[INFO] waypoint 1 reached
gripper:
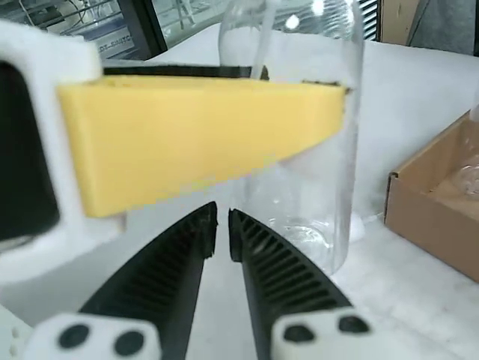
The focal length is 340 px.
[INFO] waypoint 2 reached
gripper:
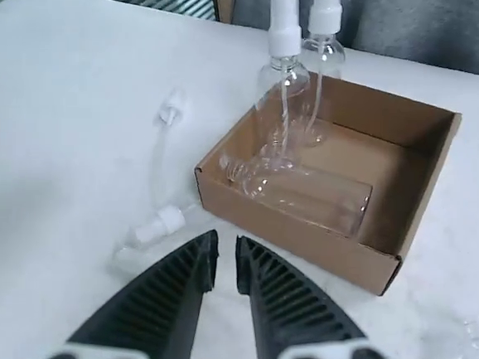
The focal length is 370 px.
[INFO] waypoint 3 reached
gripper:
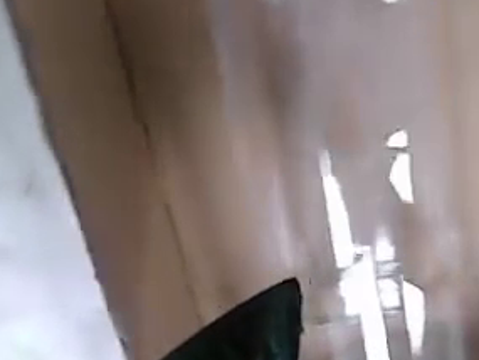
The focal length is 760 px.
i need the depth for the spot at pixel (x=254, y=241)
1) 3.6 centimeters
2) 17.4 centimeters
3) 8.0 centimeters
2) 17.4 centimeters
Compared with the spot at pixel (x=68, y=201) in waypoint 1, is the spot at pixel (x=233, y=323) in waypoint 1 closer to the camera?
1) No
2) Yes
1) No
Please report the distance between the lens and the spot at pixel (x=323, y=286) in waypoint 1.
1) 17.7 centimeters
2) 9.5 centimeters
2) 9.5 centimeters
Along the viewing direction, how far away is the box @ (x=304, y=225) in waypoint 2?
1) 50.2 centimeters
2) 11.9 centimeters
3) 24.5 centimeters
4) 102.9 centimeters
3) 24.5 centimeters
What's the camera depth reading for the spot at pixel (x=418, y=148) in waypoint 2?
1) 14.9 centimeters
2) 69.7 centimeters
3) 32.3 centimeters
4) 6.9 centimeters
3) 32.3 centimeters
